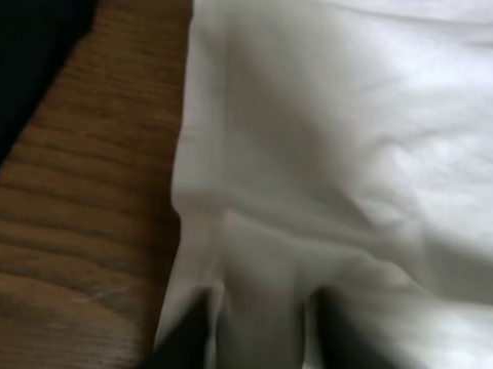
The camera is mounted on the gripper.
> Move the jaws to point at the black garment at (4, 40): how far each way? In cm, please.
11.2cm left; 6.6cm up.
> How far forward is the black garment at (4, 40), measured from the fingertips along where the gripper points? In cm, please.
8.5cm.
